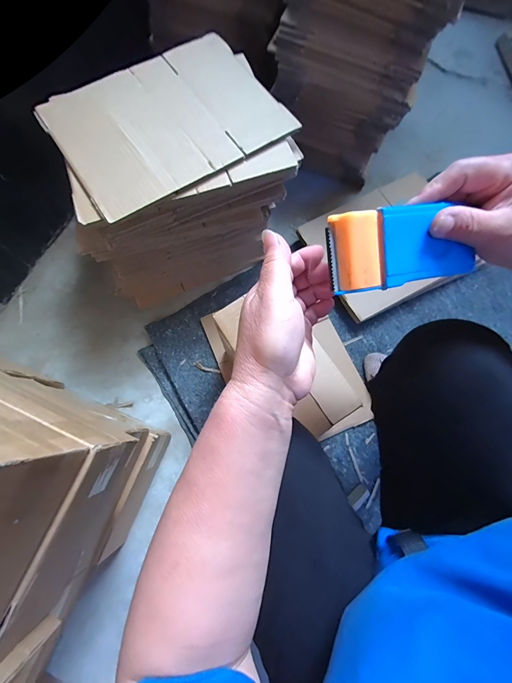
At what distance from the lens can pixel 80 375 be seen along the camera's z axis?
2.452ft

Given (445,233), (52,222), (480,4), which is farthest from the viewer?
(480,4)

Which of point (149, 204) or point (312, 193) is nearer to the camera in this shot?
point (149, 204)

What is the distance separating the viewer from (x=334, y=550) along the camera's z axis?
0.307 metres

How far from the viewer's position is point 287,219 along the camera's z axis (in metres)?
0.863

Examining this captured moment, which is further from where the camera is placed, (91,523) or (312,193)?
(312,193)

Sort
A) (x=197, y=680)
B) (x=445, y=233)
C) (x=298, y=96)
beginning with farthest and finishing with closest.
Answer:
(x=298, y=96), (x=445, y=233), (x=197, y=680)

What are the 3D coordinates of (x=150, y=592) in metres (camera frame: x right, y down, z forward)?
(-0.069, 0.164, 0.206)

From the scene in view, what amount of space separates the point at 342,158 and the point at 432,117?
2.021 ft

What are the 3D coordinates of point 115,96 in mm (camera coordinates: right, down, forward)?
(-254, -442, 570)

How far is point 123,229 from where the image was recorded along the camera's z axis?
533 mm

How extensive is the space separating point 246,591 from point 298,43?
2.947 feet

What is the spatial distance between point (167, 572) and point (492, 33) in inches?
67.69

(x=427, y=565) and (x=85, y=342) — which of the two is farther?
(x=85, y=342)

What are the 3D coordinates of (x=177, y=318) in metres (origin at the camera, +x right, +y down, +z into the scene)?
(-0.196, -0.058, 0.788)

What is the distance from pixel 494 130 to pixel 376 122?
678 millimetres

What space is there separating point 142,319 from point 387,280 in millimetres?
660

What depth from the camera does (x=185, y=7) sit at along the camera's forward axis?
29.09 inches

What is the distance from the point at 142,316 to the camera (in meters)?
0.782

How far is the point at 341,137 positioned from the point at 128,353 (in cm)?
75.3

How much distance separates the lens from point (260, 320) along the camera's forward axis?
0.216 meters

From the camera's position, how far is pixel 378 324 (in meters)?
0.778

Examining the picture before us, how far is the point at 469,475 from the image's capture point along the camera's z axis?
0.334m
